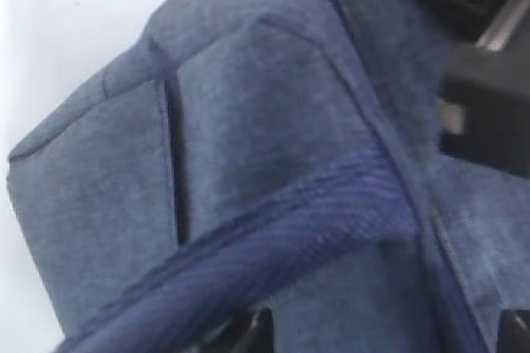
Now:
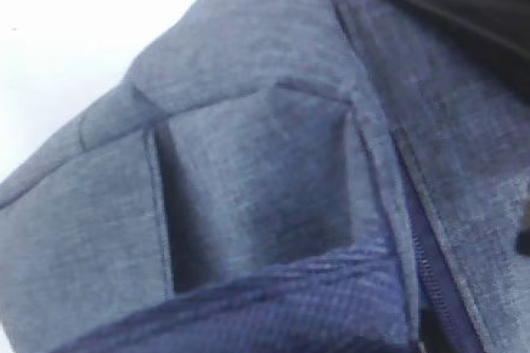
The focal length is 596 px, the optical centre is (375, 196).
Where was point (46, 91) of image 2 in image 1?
[73, 32]
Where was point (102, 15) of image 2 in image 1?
out of view
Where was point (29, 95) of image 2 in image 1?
[58, 35]
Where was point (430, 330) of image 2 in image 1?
on the gripper
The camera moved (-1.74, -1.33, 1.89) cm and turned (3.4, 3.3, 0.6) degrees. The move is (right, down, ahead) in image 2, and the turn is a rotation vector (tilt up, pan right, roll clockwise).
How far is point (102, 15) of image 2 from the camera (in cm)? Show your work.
Match in image 1: out of view, so can't triangulate
Depth by eye ≈ 27.1 cm
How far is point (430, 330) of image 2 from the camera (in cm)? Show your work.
Match in image 1: it moves with the camera, so can't triangulate
Depth by eye ≈ 10.5 cm
